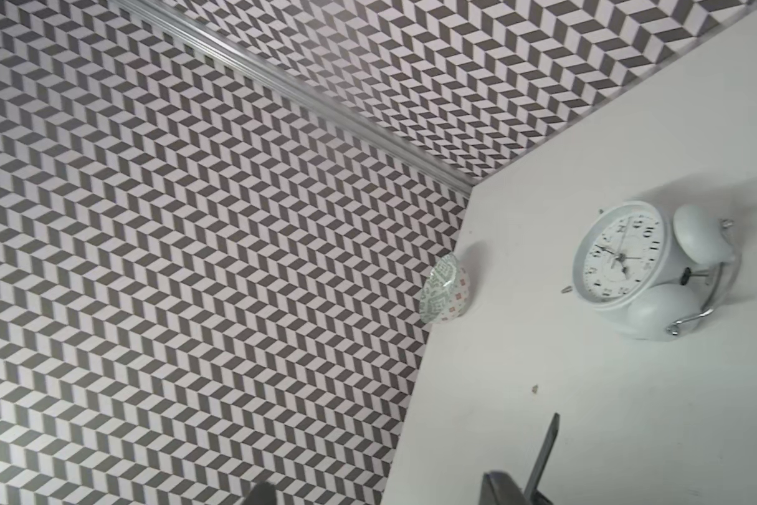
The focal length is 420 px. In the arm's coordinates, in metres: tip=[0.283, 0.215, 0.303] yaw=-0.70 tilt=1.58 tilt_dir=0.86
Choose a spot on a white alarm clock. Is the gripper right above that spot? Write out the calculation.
White alarm clock: pixel (623, 261)
Where the gripper would land: below the picture
Error right in the picture ~ 0.047 m
Error up in the picture ~ 0.262 m
Picture right, in the arm's axes = (cos(yaw), sin(yaw)) = (cos(-0.70), sin(-0.70)) = (0.765, -0.644)
Picture up, in the arm's axes = (-sin(yaw), cos(yaw)) = (0.644, 0.765)
Move = error right * picture right + error up * picture up = 0.047 * (0.765, -0.644) + 0.262 * (0.644, 0.765) = (0.205, 0.170) m
New position = tip + move = (0.283, 0.215) + (0.205, 0.170) = (0.488, 0.385) m
Length of the move = sqrt(0.205**2 + 0.170**2) = 0.266 m
Lined up (within 0.02 m)? 0.266 >= 0.02, so no
